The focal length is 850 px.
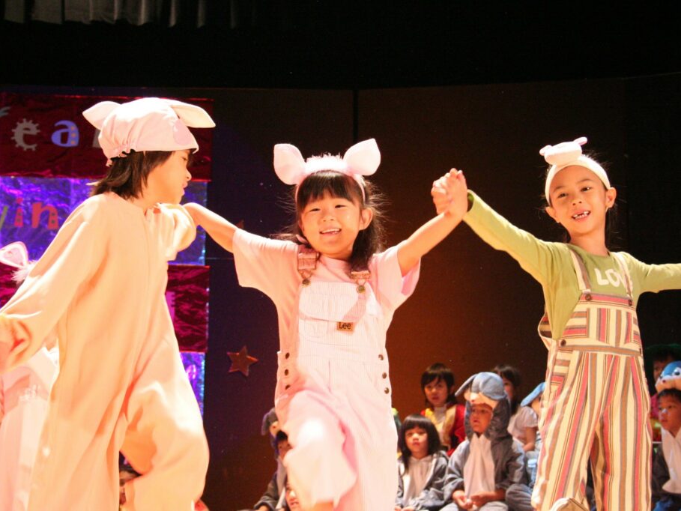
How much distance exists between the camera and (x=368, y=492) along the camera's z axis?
2.54 metres

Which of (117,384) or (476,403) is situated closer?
(117,384)

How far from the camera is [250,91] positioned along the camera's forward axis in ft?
19.5

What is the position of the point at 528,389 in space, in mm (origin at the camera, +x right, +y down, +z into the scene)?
(1249, 893, 5608)

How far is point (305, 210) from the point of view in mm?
2868

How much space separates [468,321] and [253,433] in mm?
1655

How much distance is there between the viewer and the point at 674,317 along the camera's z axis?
215 inches

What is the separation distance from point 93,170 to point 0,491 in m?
3.11

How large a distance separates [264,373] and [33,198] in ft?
6.72

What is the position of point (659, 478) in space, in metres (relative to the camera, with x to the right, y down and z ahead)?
(1.73, 1.21, 4.58)

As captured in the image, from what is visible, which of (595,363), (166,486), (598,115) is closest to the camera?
(166,486)

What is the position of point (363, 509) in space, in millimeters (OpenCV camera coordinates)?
(70, 761, 2531)

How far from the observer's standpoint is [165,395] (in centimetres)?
239

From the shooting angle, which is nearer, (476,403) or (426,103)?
(476,403)

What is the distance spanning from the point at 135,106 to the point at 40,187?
11.9ft

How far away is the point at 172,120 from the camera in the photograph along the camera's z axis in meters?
2.67

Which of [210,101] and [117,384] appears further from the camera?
[210,101]

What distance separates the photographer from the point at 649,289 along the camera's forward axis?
3337mm

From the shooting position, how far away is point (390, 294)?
2.84 meters

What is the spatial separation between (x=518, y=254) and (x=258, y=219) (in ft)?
10.2

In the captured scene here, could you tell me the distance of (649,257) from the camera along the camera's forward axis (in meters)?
5.47

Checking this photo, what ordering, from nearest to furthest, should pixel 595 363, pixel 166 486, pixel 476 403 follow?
pixel 166 486 < pixel 595 363 < pixel 476 403

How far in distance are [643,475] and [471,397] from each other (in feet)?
5.95
